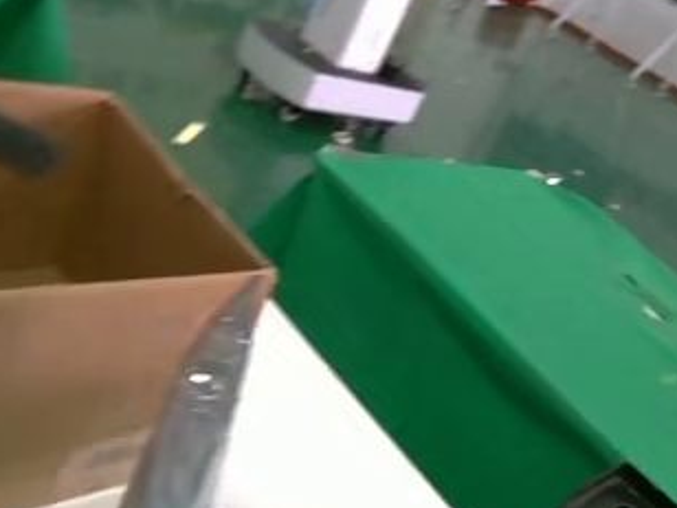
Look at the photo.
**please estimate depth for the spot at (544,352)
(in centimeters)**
approximately 102.6 centimeters

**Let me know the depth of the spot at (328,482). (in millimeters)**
approximately 658 millimeters

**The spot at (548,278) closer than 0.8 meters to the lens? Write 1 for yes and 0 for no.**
0

